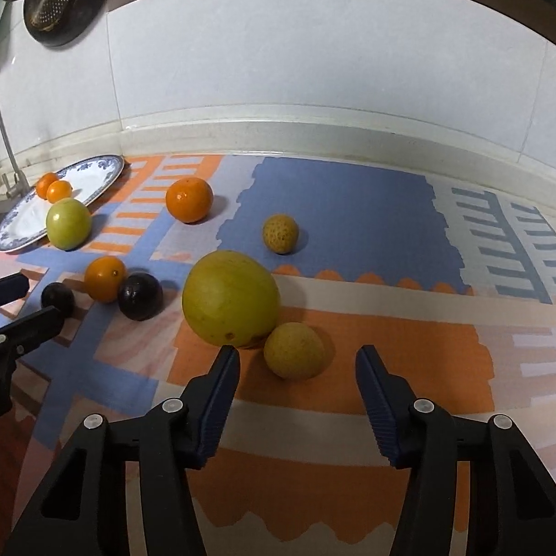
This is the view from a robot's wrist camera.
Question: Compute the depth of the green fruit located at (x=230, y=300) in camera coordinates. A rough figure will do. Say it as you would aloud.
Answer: One hundred twenty millimetres

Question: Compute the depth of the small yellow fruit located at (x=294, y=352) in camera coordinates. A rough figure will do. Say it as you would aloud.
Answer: One hundred twenty-one millimetres

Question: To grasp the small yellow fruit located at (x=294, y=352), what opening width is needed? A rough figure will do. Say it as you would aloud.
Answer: Twenty-seven millimetres

